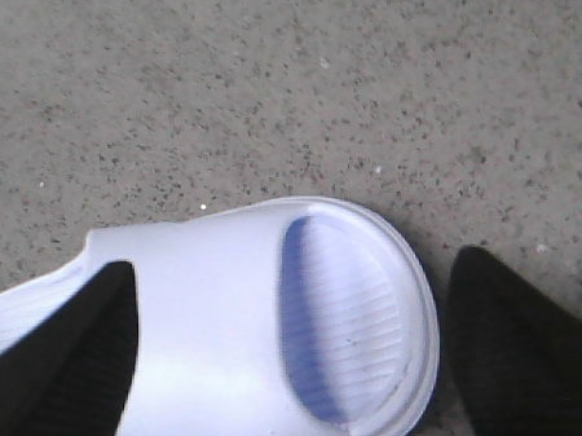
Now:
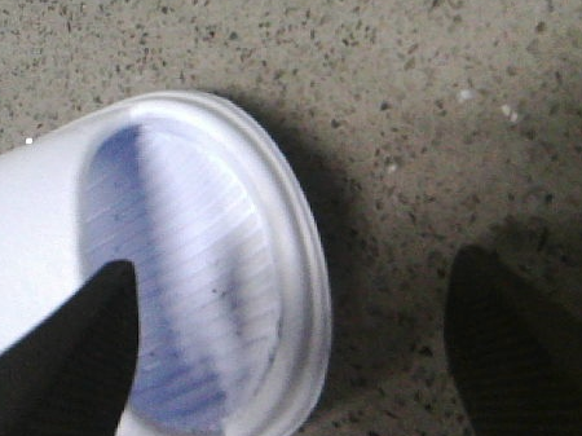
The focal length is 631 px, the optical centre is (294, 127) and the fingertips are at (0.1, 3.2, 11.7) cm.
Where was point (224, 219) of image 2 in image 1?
[364, 292]
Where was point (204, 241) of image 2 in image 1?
[345, 304]
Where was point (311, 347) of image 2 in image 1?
[421, 386]
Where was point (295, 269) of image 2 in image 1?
[418, 334]
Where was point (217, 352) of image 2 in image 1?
[346, 380]
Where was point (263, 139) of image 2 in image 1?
[405, 246]
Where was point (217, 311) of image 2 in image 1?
[349, 353]
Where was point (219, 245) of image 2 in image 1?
[357, 309]
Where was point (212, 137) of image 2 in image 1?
[367, 236]
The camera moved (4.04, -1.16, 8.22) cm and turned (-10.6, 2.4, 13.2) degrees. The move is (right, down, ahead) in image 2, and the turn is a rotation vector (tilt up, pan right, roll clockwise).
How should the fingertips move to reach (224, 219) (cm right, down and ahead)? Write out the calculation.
In image 1: (364, 292)
Lens distortion: small
Without the rotation = (364, 292) rotated by (10.6, -2.4, -13.2) degrees = (357, 156)
Disparity in x = 357 - 224 = 133 px
Pixels from centre = 357 - 294 = 63 px
Depth = (focal length · move right - pixels from centre · move ahead) / disparity = (631 · 4.04 - 63 · 8.22) / 133 = (2549.24 - 517.86) / 133 = 2031.38 / 133 = 15.3 cm
Right of the camera = (x - centre x) · depth / focal length = (224 - 294) · 15.3 / 631 = -1.7 cm
Down from the camera = (y - centre y) · depth / focal length = (219 - 127) · 15.3 / 631 = 2.2 cm
From the fingertips = (right, down, depth) - fingertips = (-1.7, 2.2, 15.3) - (0.1, 3.2, 11.7) = (-1.8, -1.0, 3.6) cm
Between the fingers? no
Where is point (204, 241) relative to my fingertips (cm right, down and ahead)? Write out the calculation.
In image 1: (345, 304)
Lens distortion: small
Without the rotation = (345, 304) rotated by (10.6, -2.4, -13.2) degrees = (342, 171)
Disparity in x = 342 - 204 = 138 px
Pixels from centre = 342 - 294 = 48 px
Depth = (focal length · move right - pixels from centre · move ahead) / disparity = (631 · 4.04 - 48 · 8.22) / 138 = (2549.24 - 394.56) / 138 = 2154.68 / 138 = 15.6 cm
Right of the camera = (x - centre x) · depth / focal length = (204 - 294) · 15.6 / 631 = -2.2 cm
Down from the camera = (y - centre y) · depth / focal length = (241 - 127) · 15.6 / 631 = 2.8 cm
From the fingertips = (right, down, depth) - fingertips = (-2.2, 2.8, 15.6) - (0.1, 3.2, 11.7) = (-2.3, -0.4, 3.9) cm
Between the fingers? no
